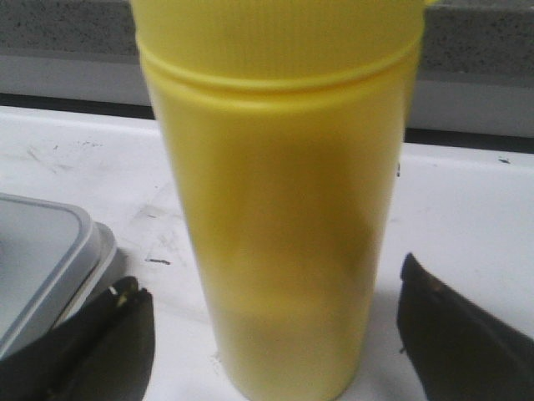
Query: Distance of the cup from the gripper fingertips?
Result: approximately 6.3 centimeters
